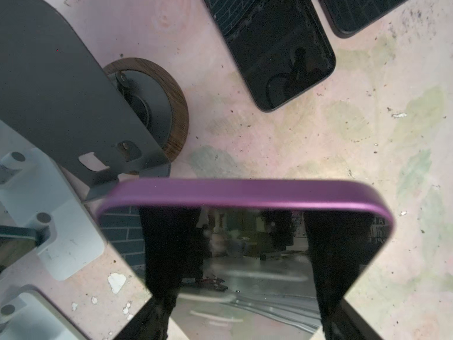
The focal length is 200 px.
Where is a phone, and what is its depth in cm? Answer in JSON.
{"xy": [266, 19], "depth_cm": 15.5}
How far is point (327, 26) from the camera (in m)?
0.158
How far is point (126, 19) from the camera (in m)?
0.165
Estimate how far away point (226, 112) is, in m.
0.169
